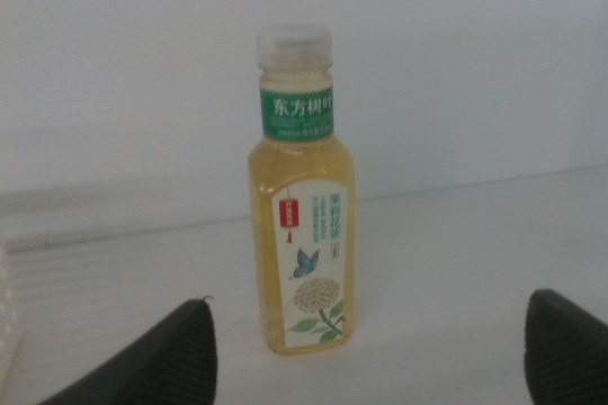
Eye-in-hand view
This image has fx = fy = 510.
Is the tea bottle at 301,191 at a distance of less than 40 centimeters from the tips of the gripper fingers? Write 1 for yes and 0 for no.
1

